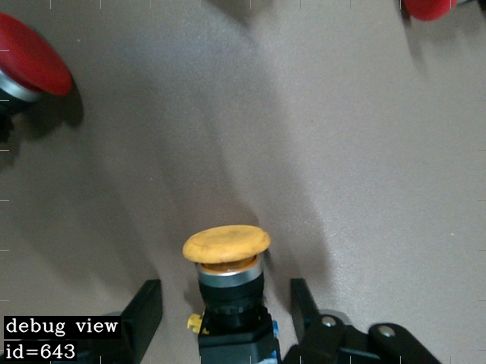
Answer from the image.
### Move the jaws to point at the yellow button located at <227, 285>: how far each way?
0.3cm to the right, then 2.3cm up.

